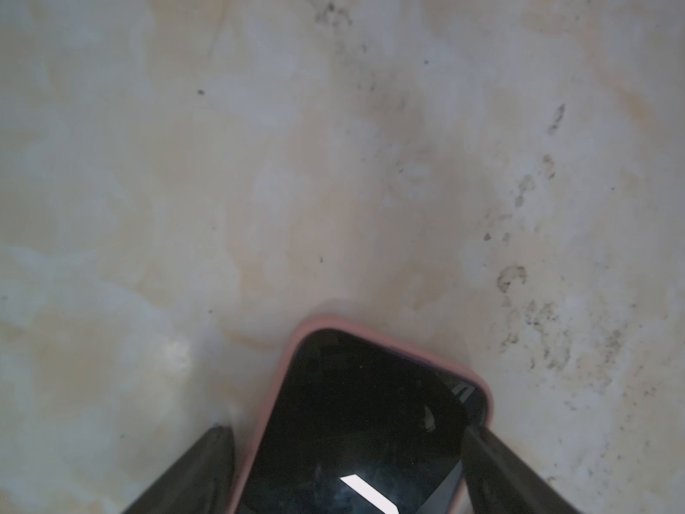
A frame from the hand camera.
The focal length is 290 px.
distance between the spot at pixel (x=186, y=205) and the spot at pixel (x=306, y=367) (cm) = 5.7
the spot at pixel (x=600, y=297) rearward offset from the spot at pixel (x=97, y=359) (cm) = 3.1
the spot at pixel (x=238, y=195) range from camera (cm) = 8.5
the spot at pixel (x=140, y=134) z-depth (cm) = 7.9
